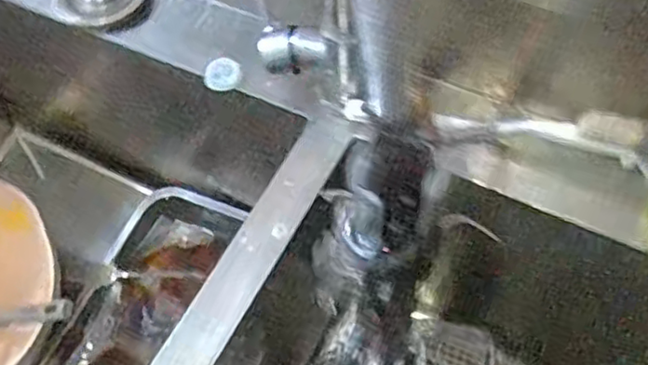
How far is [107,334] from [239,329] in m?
0.31

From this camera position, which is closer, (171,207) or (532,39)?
(532,39)

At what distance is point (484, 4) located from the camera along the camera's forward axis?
53.5 cm

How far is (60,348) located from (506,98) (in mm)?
538

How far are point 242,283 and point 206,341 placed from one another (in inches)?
1.88

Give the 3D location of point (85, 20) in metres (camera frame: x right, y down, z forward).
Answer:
(-0.235, -0.160, 0.643)

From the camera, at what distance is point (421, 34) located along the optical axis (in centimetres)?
53.8

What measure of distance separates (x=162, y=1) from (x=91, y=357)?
383 mm

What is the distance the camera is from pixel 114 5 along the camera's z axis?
0.64 meters

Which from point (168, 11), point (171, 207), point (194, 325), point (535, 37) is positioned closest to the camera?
point (194, 325)

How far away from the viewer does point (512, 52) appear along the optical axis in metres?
0.54

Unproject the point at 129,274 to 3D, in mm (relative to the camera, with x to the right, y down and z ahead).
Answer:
(-228, 108, 767)

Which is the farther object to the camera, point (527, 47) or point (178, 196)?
point (178, 196)

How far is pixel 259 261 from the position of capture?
48.6 cm

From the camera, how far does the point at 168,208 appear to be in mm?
793

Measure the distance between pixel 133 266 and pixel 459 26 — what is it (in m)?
0.47

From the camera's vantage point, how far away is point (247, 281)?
0.48 m

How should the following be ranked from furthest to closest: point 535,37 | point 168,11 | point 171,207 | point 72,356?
point 171,207
point 72,356
point 168,11
point 535,37

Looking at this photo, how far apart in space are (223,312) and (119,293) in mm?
324

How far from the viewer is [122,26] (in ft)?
2.08

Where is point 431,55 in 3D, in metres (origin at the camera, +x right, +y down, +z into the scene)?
(0.088, -0.104, 0.537)

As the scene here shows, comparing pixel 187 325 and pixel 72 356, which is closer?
pixel 187 325

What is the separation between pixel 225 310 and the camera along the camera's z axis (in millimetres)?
474
